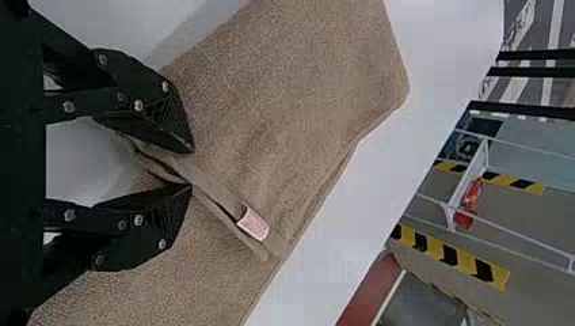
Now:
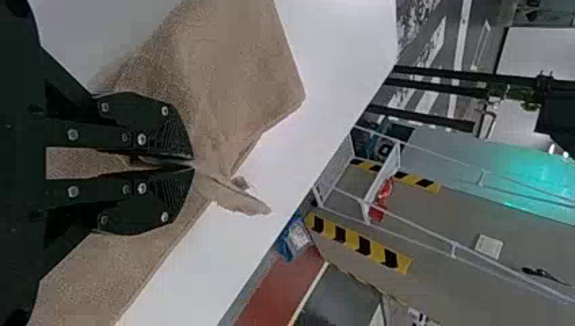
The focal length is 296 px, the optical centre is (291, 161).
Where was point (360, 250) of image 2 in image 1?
[444, 260]
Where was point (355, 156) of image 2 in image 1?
[437, 157]
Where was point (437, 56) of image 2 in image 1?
[526, 36]
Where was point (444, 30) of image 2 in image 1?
[534, 5]
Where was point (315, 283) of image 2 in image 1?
[392, 292]
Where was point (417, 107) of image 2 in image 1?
[502, 97]
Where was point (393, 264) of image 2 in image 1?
[488, 277]
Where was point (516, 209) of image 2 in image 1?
out of view
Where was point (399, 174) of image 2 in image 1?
[488, 174]
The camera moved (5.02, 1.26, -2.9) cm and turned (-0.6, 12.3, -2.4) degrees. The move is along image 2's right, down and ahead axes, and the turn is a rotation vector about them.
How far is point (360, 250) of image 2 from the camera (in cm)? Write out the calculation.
In image 1: (444, 260)
Lens distortion: small
Corrected for the turn = (444, 260) rotated by (0.6, -12.3, 2.4) degrees = (366, 253)
Parallax in x = 366 - 360 = 6 px, too small to triangulate
Depth by eye ≈ 202.8 cm
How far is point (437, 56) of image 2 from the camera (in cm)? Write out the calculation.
In image 1: (526, 36)
Lens distortion: small
Corrected for the turn = (526, 36) rotated by (0.6, -12.3, 2.4) degrees = (441, 56)
Parallax in x = 441 - 437 = 4 px, too small to triangulate
Depth by eye ≈ 383.2 cm
